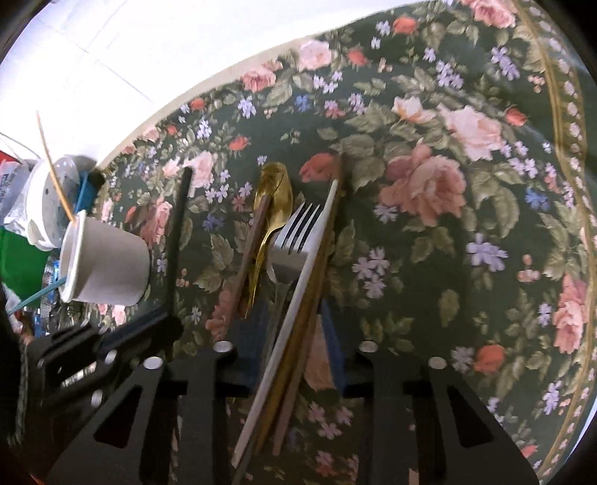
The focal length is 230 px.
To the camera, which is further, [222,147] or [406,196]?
[222,147]

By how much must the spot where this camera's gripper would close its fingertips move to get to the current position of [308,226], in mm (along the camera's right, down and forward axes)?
(10, -50, 18)

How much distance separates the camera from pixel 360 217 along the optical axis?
5.48 inches

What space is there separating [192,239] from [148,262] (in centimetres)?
7.1

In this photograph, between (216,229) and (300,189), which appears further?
(216,229)

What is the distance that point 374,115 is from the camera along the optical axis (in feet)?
0.507

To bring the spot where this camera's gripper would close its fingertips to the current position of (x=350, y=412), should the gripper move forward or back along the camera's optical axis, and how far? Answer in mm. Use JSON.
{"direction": "back", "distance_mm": 20}

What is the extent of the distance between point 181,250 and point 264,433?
0.171 metres

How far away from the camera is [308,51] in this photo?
177 millimetres

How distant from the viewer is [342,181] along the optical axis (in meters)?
0.151

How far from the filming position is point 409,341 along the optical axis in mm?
105

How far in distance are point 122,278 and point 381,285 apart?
0.744ft

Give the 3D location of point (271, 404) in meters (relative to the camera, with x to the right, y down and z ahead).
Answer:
(-0.013, 0.102, 0.123)

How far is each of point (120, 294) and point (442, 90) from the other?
0.363m

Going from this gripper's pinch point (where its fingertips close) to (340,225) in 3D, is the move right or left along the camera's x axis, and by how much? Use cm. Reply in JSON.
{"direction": "right", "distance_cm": 2.9}

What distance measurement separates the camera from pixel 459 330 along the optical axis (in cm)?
9.4

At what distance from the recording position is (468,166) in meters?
0.117

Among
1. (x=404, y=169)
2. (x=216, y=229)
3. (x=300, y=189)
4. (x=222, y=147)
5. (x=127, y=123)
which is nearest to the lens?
(x=404, y=169)

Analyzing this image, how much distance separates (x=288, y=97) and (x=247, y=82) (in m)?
0.067

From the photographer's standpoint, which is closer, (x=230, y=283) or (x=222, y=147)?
(x=230, y=283)

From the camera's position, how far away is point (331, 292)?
134 mm

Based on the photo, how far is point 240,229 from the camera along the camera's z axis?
176 millimetres

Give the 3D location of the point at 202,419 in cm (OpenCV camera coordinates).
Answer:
(-2.4, 4.6, 4.5)

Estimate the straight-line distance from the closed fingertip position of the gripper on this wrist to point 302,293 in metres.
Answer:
0.011

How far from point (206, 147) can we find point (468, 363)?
0.955 feet

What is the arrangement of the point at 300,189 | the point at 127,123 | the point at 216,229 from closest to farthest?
1. the point at 300,189
2. the point at 216,229
3. the point at 127,123

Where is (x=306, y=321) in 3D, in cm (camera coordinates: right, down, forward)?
(0.9, 4.5, 13.4)
